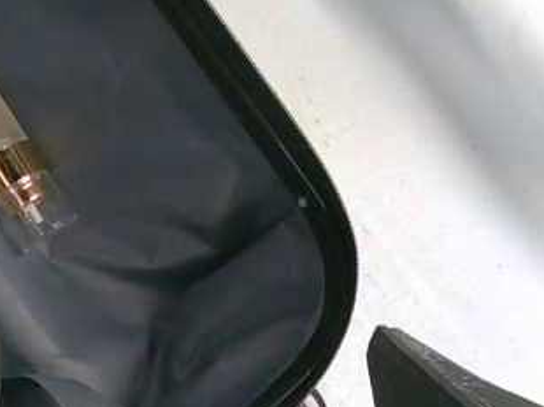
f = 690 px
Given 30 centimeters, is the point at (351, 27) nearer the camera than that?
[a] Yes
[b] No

b

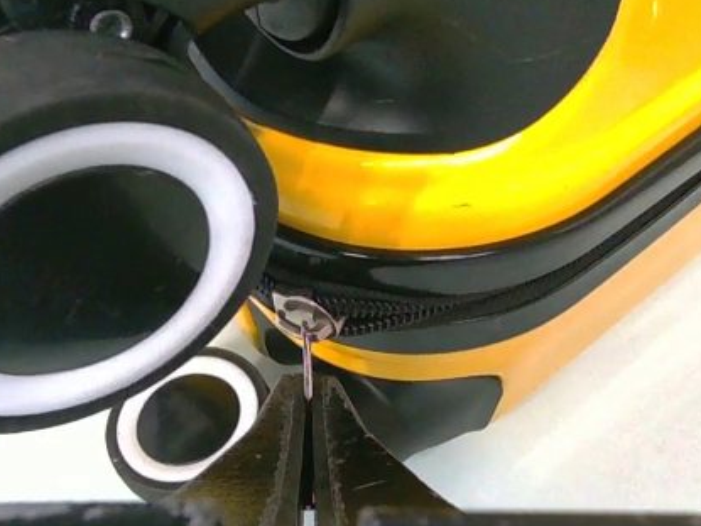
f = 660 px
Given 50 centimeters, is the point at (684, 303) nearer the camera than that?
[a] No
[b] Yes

b

